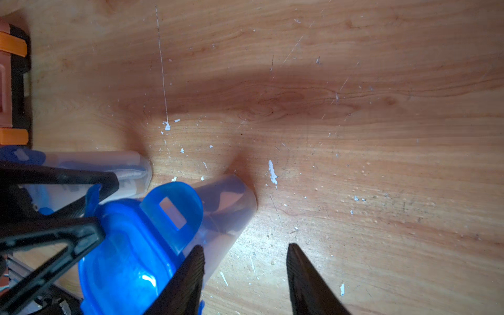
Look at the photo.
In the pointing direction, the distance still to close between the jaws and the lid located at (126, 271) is 0.9 cm.
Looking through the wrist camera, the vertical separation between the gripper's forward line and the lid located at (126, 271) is 3.0 cm down.
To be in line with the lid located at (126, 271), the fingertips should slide 8.0 cm to the left.
